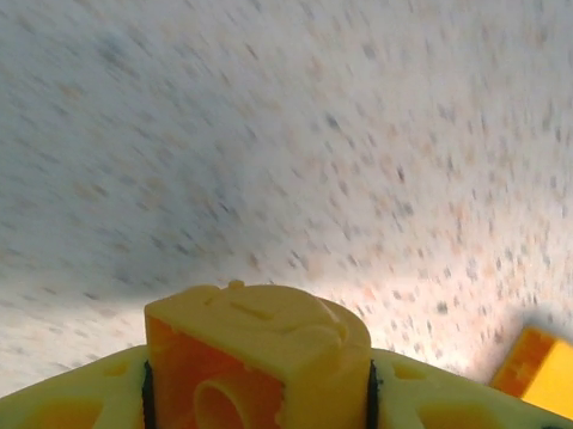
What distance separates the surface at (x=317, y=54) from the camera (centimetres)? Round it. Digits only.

15

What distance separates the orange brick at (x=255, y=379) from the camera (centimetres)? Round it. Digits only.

7

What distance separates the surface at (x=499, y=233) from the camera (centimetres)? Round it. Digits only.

17

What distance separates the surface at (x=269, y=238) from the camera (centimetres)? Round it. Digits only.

15

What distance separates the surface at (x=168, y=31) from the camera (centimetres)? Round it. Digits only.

14

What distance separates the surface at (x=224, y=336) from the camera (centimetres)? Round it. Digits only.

7

